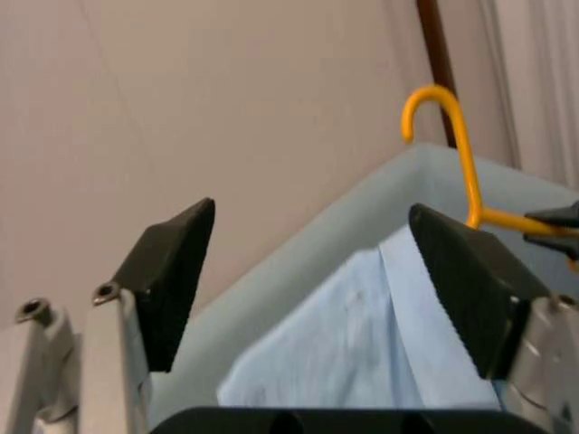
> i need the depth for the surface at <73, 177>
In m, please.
0.505 m
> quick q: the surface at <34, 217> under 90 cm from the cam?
yep
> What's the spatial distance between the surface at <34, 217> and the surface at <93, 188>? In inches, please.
3.6 in
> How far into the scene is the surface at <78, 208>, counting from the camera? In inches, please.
20.1 in
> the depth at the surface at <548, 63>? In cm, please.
91.4 cm
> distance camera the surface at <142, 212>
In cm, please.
54.8 cm
